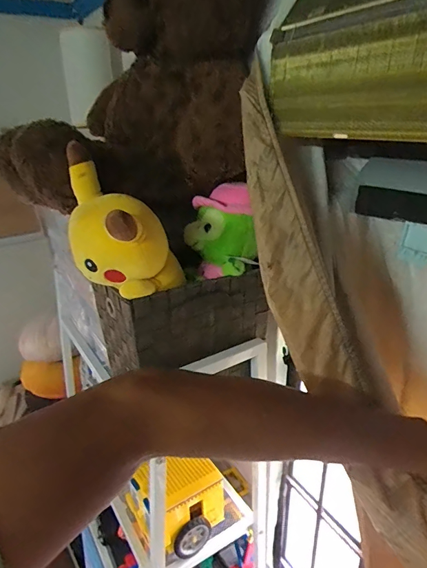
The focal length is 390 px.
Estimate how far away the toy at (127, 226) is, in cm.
49.8
